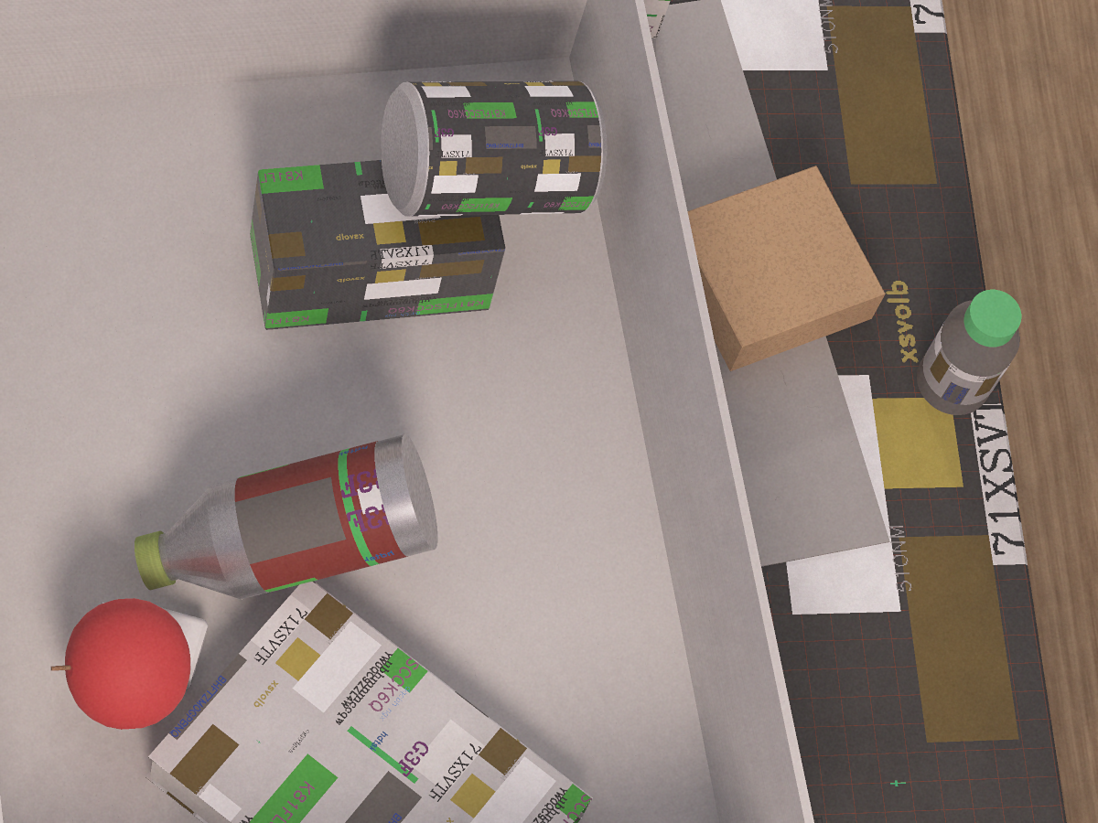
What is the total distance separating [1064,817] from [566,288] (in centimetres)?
41.6

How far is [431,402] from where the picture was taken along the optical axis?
6.313 ft

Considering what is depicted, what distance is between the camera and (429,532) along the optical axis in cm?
180.6

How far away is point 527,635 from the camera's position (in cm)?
187.5

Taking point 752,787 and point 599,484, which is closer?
point 752,787

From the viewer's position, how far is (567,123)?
1.854 metres

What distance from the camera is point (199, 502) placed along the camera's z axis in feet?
5.936

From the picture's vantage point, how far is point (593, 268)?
197.5 centimetres

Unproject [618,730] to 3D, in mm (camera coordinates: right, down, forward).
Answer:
(39, 176, 1861)

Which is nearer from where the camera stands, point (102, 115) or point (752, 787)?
point (752, 787)

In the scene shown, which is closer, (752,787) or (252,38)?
(752,787)

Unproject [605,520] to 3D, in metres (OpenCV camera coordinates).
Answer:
(0.032, 0.062, 1.911)

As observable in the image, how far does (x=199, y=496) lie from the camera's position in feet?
6.166

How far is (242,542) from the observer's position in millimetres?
1790

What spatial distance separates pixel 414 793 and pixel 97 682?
0.179 m

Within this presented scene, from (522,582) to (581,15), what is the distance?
13.58 inches

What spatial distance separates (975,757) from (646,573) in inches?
8.32
